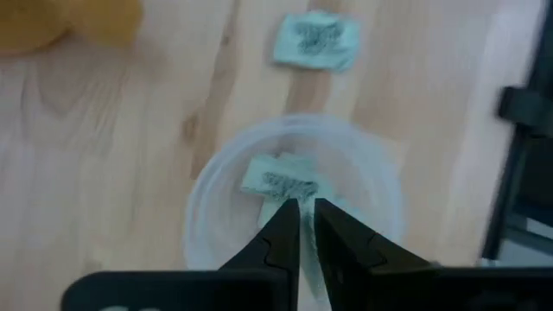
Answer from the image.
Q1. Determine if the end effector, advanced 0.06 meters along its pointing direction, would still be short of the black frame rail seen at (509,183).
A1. Yep

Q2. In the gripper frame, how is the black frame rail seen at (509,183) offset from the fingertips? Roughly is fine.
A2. It's 0.19 meters to the right, 0.05 meters down and 0.12 meters forward.

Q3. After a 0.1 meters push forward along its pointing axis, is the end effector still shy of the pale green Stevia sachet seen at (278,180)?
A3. Nope

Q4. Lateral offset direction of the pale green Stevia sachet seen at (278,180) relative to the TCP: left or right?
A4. Left!

